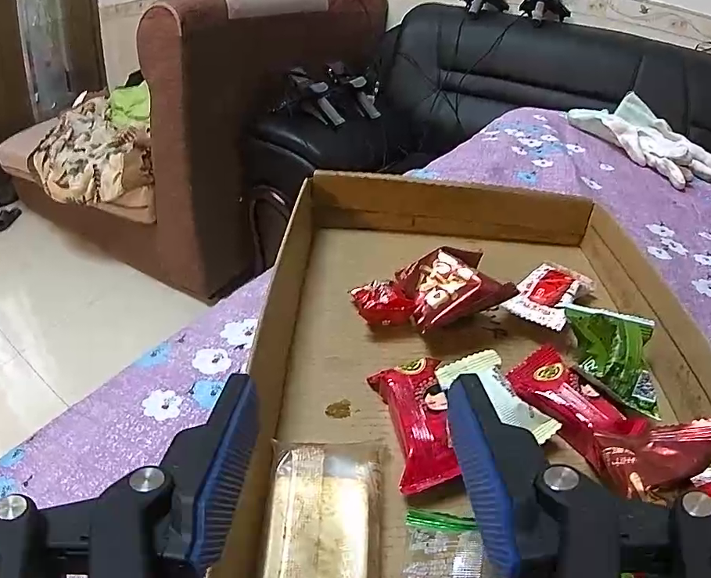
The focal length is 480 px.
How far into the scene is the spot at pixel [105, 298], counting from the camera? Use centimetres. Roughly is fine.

About 156 cm from the camera.

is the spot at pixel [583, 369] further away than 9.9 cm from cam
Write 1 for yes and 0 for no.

1

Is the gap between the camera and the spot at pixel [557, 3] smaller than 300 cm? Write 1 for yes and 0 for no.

1

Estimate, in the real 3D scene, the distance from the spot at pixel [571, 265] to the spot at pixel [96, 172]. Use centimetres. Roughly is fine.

Straight line: 158 cm.

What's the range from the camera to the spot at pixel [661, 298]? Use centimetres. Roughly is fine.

Approximately 23 cm.

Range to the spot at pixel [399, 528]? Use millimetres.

Estimated at 159 mm.

